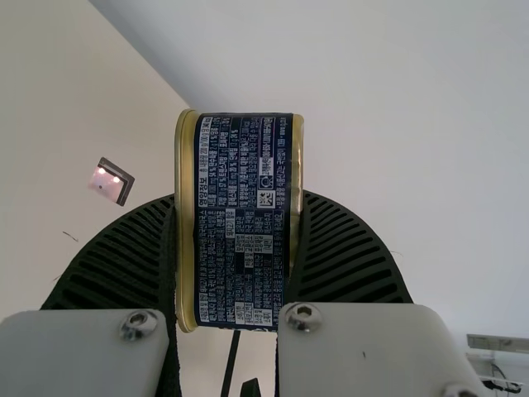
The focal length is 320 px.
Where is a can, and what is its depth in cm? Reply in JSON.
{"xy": [240, 160], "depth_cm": 11.5}
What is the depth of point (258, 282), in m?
0.117
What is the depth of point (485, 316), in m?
1.060
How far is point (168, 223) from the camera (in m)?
0.110
